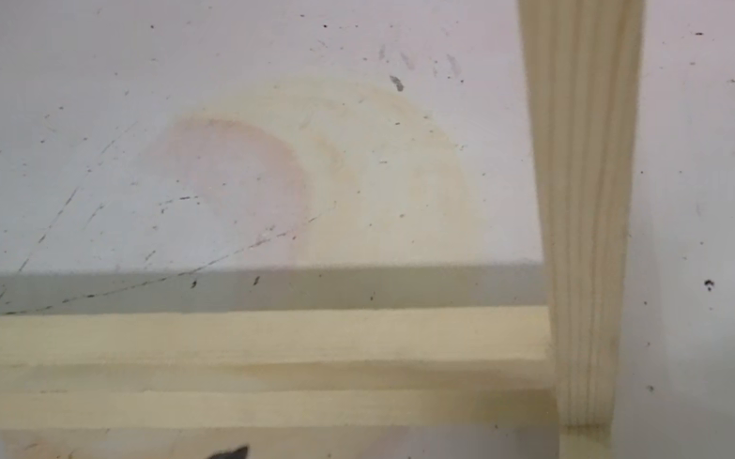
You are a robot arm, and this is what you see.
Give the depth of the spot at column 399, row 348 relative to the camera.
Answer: 14.5 centimetres, roughly.
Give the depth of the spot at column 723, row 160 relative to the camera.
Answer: 19.2 centimetres, roughly.
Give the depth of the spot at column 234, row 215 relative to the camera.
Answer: 23.9 centimetres, roughly.
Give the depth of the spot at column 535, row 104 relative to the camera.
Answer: 6.6 centimetres, roughly.
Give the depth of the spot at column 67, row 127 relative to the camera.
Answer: 28.6 centimetres, roughly.
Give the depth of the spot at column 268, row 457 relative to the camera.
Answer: 19.2 centimetres, roughly.
